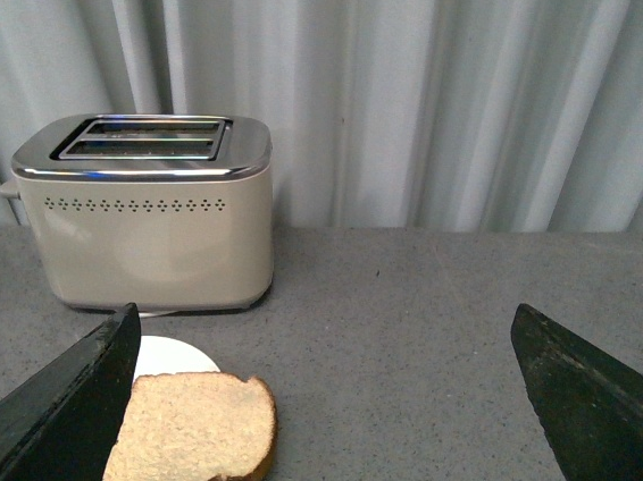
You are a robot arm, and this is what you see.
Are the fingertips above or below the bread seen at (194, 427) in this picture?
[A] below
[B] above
B
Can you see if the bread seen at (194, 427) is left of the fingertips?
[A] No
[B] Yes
B
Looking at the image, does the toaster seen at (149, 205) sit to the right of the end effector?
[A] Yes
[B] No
B
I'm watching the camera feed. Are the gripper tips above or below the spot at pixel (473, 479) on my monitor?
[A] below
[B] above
B
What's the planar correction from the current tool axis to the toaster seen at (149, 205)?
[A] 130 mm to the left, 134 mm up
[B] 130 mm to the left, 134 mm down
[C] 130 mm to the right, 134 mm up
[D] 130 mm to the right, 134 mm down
B
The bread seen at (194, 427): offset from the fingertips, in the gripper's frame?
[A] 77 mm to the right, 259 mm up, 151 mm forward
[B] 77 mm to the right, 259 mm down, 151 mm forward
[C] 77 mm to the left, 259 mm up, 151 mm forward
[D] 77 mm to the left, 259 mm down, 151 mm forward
D
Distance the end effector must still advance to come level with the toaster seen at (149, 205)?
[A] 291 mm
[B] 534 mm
A
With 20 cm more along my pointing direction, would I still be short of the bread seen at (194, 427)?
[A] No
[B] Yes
A
